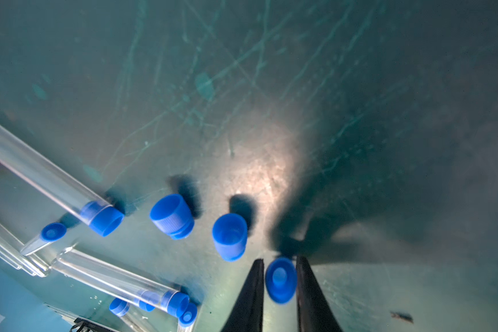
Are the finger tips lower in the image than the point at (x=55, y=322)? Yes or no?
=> no
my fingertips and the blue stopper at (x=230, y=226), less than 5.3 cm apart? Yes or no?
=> yes
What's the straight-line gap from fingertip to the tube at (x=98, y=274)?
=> 8.3 in
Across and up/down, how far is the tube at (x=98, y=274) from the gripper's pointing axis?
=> 7.0 in to the left, 3.6 in down
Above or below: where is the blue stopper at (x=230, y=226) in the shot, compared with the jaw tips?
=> above
